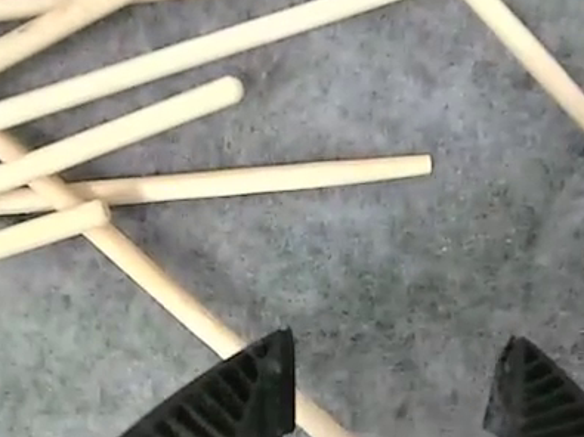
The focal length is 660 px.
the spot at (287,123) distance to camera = 155 millimeters
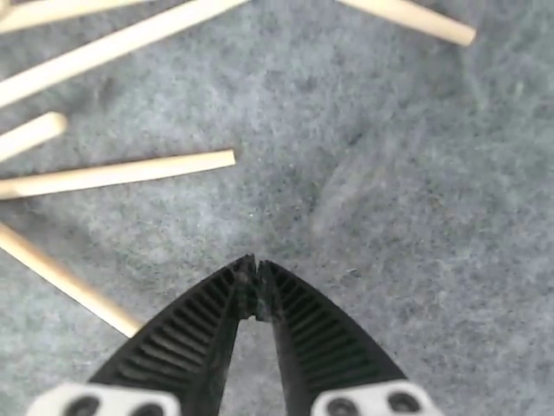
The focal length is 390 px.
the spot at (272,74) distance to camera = 114 millimeters
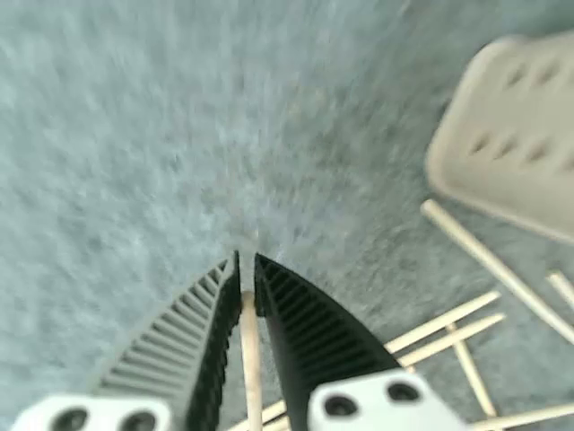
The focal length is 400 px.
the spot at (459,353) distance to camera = 212 millimeters
